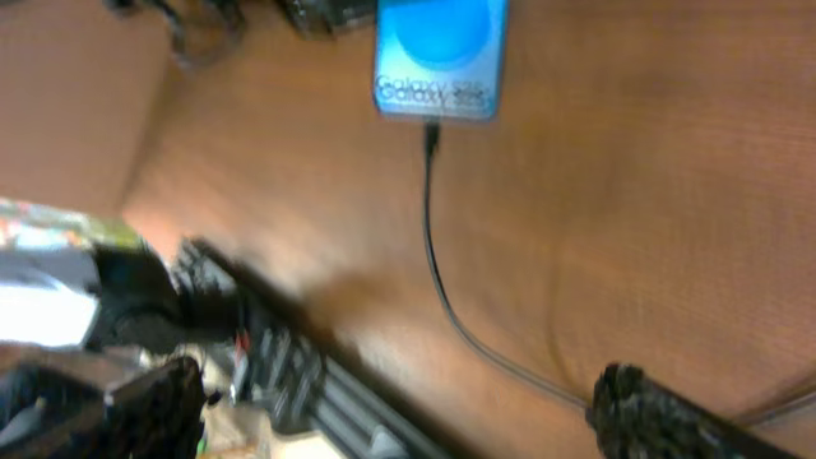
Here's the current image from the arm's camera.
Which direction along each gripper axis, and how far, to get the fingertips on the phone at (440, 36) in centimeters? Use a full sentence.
The end effector reaches the phone at (440, 36) with its fingertips after moving 2.0 cm right, 7.3 cm up and 19.6 cm forward.
